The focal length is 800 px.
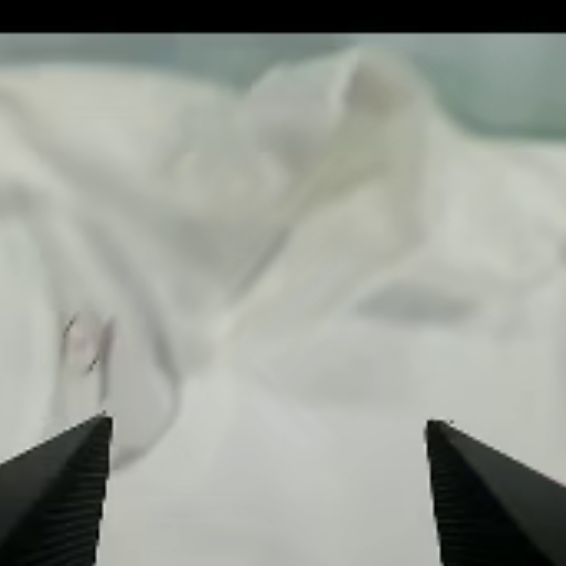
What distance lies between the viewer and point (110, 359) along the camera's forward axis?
0.310 meters

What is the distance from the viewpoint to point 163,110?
318 mm

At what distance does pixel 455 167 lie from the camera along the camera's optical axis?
394 millimetres

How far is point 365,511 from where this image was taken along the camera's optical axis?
1.238 ft

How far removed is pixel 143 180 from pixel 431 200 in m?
0.146

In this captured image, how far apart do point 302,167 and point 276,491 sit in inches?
5.69

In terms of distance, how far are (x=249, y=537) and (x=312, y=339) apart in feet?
0.303

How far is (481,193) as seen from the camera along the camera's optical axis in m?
0.402

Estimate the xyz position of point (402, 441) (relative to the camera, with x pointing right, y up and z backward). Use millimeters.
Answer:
(58, -78, -385)

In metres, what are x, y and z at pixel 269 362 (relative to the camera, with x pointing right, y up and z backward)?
(-0.006, -0.035, -0.344)

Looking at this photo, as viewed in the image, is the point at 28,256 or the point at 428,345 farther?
the point at 428,345

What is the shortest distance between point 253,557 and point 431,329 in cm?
13.8

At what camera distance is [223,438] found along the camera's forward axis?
1.103 ft

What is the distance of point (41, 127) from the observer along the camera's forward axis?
0.965ft

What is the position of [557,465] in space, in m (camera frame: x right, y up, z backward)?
(0.153, -0.102, -0.440)

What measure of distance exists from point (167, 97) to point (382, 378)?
0.532 ft

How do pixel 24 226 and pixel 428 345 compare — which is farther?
pixel 428 345

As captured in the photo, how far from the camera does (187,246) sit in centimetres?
32.4

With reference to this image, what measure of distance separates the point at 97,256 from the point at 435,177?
172mm

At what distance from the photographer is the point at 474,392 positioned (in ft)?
1.332
